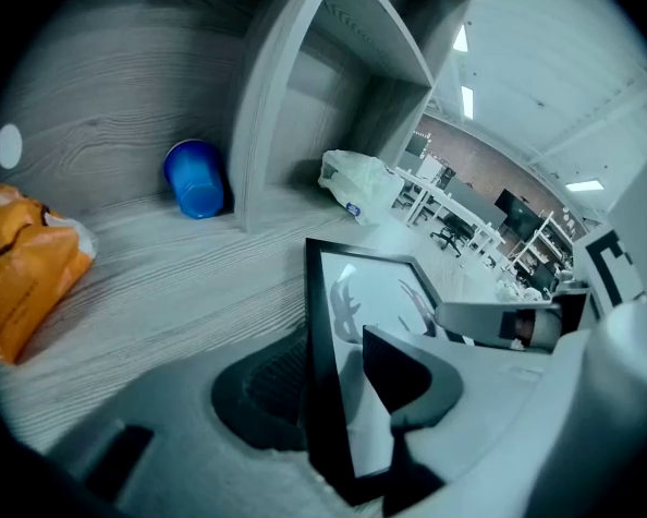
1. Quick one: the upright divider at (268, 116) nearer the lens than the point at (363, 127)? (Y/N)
Y
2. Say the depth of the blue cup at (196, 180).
12.9cm
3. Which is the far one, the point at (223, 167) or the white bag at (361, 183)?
The white bag at (361, 183)
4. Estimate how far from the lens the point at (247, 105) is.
10.4cm
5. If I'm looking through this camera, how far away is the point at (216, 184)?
14.2cm
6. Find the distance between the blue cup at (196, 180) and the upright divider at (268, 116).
9.4cm
